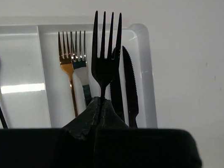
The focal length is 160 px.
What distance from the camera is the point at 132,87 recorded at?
11.01 inches

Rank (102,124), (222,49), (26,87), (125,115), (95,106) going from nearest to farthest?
(102,124), (95,106), (26,87), (125,115), (222,49)

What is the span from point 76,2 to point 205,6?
0.865ft

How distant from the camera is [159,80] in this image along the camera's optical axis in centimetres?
30.5

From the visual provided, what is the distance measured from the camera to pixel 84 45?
9.89 inches

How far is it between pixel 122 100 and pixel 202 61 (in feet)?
0.635

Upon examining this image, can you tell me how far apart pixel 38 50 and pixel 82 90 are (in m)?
0.086

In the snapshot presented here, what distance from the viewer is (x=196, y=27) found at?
0.331 meters

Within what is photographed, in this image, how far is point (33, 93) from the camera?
23.3 cm

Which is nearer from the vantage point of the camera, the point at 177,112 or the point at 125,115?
the point at 125,115

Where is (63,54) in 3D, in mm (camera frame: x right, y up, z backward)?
(-72, 44, -242)

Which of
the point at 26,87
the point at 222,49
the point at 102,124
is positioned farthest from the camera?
the point at 222,49

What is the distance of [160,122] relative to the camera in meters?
0.307

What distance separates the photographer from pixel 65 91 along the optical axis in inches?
9.71

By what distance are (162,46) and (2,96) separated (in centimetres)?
27.3

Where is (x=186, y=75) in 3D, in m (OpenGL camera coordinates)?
(0.147, 0.018, -0.325)

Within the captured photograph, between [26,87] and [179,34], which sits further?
[179,34]

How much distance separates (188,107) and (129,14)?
8.38 inches

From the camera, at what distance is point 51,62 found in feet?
0.783

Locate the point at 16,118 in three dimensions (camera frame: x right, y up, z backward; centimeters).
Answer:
(-13.4, -4.9, -22.6)

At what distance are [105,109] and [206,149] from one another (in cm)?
33.2

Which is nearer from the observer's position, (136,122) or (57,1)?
(57,1)

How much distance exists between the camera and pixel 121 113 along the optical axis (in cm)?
27.4
